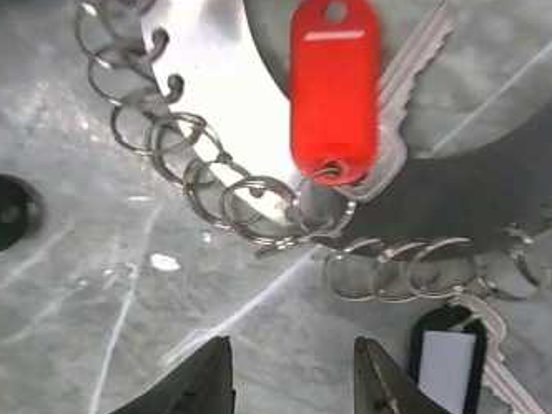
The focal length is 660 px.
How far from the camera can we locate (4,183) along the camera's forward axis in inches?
7.49

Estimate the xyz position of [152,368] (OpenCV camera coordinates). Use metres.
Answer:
(-0.038, 0.050, 0.200)

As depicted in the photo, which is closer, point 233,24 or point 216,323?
point 233,24

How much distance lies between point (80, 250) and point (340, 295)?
7.7cm

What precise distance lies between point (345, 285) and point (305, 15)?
0.240 ft

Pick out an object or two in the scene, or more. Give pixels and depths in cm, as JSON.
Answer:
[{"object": "black-tagged key", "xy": [446, 373], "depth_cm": 18.6}, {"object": "red-tagged key", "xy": [336, 77], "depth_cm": 16.2}]

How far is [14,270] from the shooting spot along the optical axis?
0.20 meters

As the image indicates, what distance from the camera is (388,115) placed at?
173 mm

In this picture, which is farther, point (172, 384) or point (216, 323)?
point (216, 323)

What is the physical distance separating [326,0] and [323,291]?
0.256 ft

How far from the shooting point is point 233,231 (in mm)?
187

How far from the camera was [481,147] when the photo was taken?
0.17 metres

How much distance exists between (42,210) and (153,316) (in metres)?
0.04

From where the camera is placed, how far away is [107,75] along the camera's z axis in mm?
181

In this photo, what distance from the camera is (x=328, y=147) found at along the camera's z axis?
0.16 m

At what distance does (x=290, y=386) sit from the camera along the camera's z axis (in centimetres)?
19.6

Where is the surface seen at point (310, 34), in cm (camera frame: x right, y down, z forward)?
(0.9, -4.2, 16.6)
